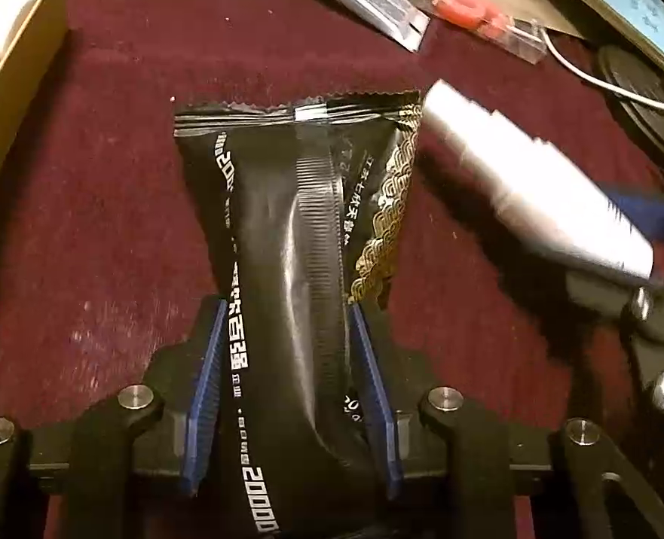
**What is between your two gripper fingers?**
A black packet with white printing is between my gripper fingers.

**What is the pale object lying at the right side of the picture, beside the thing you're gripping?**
It is a white bottle-like container with a stepped, narrowing end.

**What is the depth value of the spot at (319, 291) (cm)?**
about 10.2 centimetres

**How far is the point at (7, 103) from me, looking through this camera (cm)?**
about 11.4 centimetres

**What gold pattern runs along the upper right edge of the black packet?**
Overlapping wave-like scales

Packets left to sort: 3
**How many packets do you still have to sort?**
3 packets

